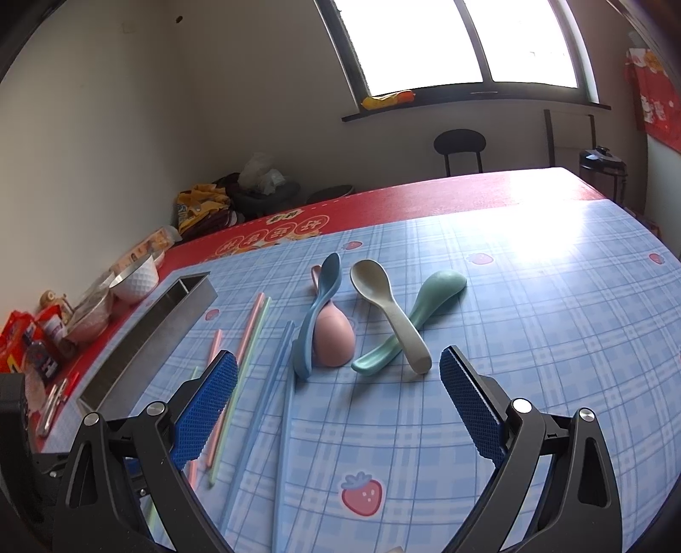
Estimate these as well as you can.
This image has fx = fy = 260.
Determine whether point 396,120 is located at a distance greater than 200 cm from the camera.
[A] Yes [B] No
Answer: B
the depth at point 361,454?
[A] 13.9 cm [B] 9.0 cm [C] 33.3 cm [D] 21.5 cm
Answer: A
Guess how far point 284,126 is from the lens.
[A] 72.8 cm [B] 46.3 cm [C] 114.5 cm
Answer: C
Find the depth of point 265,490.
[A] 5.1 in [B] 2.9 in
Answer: A
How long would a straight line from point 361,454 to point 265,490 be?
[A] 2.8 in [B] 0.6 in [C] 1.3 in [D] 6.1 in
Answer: A
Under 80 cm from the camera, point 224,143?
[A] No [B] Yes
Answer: A
